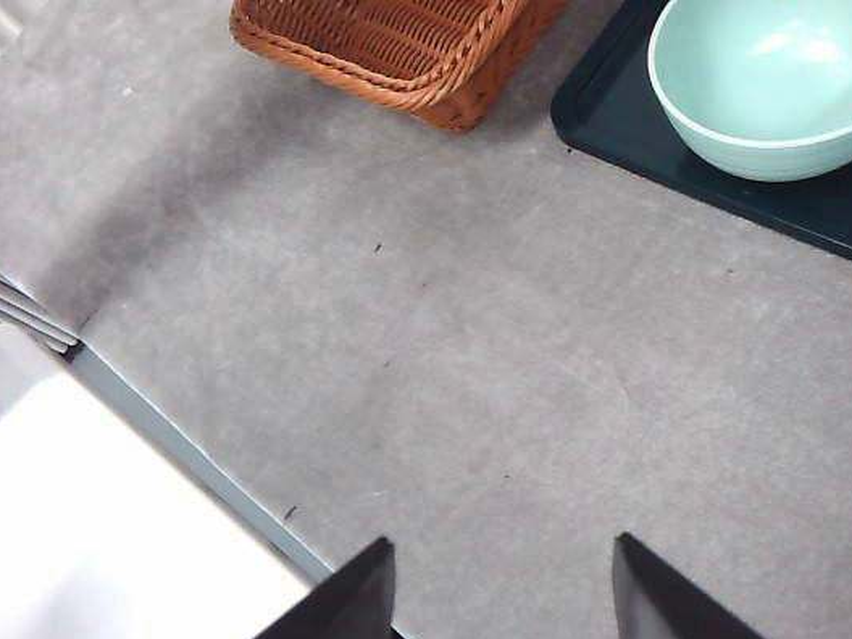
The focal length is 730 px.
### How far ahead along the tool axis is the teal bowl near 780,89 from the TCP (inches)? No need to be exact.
11 in

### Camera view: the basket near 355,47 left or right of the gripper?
Left

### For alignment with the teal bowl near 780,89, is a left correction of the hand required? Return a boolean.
False

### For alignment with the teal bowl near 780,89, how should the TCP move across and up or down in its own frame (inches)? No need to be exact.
6 in to the right, 3 in up

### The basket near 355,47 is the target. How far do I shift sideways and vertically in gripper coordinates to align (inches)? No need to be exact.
4 in to the left, 4 in up

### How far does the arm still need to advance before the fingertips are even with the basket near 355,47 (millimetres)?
422 mm

